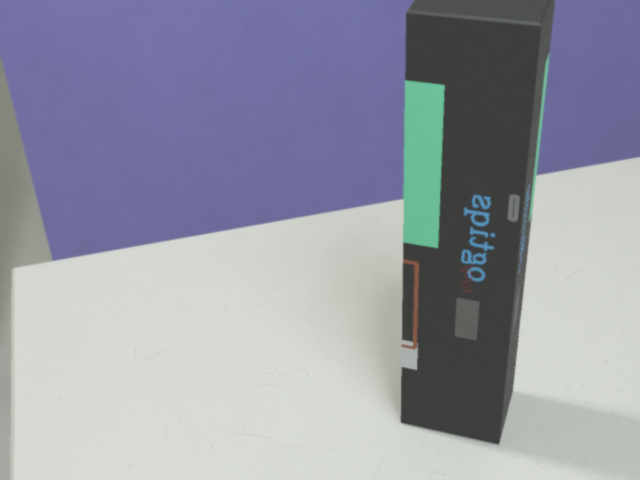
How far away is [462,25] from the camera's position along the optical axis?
1.008ft

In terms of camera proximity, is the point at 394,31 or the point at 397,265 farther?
the point at 394,31

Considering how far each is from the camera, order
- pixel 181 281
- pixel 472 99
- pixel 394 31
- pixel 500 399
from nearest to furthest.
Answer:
pixel 472 99 < pixel 500 399 < pixel 181 281 < pixel 394 31

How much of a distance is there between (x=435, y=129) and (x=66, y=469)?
21.3 cm

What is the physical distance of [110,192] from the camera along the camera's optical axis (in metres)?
0.847

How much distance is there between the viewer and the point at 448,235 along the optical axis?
14.02 inches

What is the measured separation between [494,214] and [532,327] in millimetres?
142

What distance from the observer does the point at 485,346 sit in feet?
1.250

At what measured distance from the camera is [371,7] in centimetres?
80.9

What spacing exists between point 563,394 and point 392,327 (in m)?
0.088

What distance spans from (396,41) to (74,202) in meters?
0.312

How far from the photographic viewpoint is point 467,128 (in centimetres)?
32.8

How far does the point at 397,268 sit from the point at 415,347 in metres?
0.122

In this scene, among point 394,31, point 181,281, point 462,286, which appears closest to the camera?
point 462,286

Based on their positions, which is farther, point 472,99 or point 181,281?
point 181,281

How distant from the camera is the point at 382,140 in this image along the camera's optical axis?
0.887m

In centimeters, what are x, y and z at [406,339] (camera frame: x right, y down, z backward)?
(3.5, 4.0, -39.3)

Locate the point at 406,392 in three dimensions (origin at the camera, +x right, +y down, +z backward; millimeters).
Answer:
(37, 64, -410)

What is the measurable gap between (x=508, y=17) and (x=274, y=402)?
0.691 feet

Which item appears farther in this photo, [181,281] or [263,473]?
[181,281]

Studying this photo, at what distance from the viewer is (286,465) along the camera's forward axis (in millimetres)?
406

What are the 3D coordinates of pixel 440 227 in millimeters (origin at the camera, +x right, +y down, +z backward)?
(44, -5, -355)

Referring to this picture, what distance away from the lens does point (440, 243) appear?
1.179 feet
